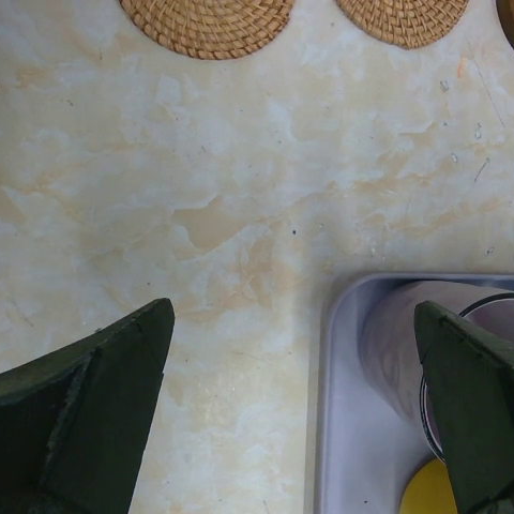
> Tell me whether the jaws would still fall short of the brown coaster located at (203,29) once pushed 40 cm along their axis.
A. No
B. Yes
A
> Does the brown coaster located at (203,29) lie left or right of the jaws?
A. right
B. left
B
> am i left of the tray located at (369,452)
A. No
B. Yes
B
